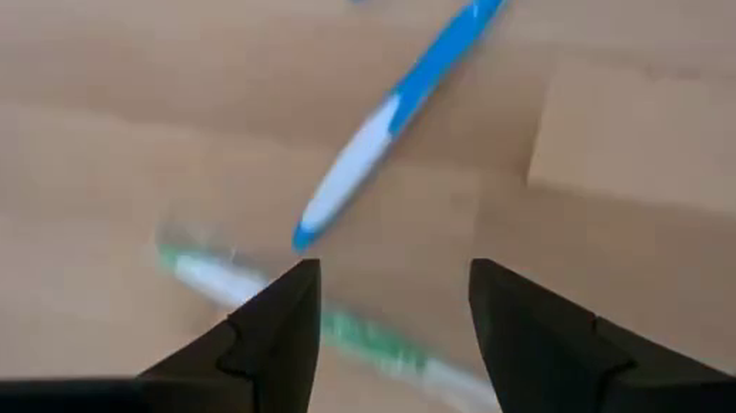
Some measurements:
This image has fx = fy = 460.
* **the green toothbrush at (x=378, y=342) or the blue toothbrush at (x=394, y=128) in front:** The blue toothbrush
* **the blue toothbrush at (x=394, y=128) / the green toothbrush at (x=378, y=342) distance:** 9.0 cm
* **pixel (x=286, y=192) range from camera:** 18.3 cm
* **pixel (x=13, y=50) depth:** 18.0 cm
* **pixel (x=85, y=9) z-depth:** 17.3 cm
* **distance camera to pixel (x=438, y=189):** 17.6 cm
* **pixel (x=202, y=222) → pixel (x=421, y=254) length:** 9.1 cm
